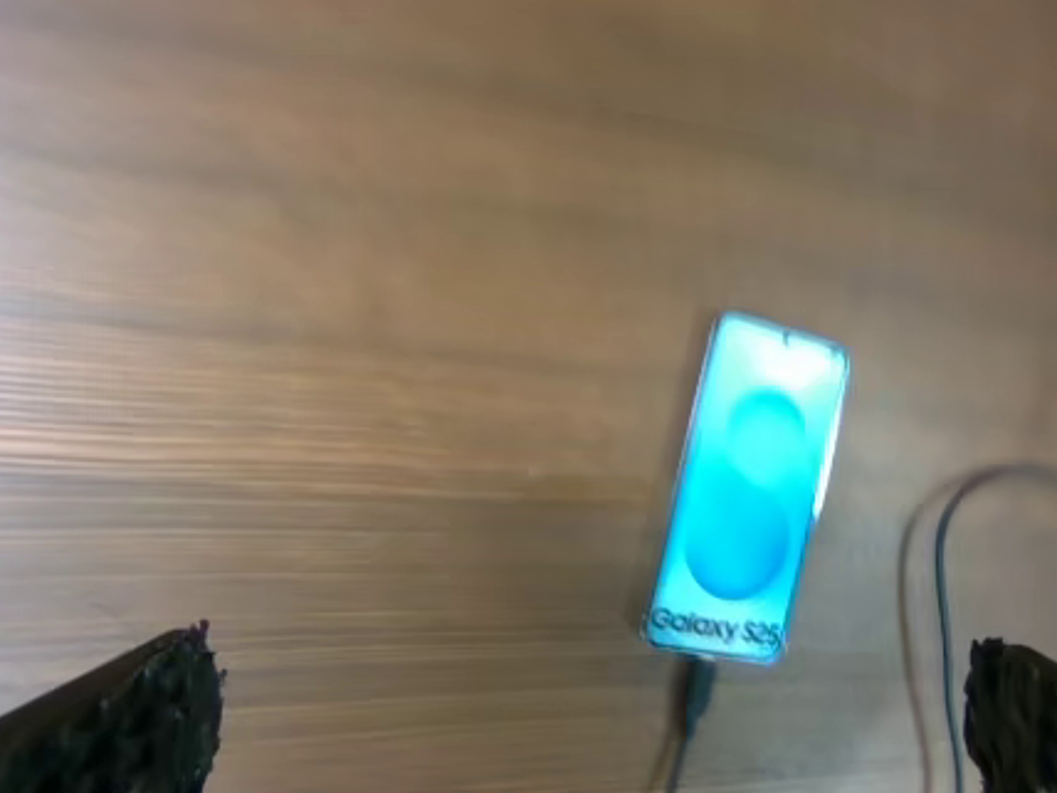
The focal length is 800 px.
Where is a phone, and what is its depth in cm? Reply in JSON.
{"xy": [774, 374], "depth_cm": 35.1}
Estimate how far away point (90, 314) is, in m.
0.267
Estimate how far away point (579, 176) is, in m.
0.325
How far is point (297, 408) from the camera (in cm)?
29.1
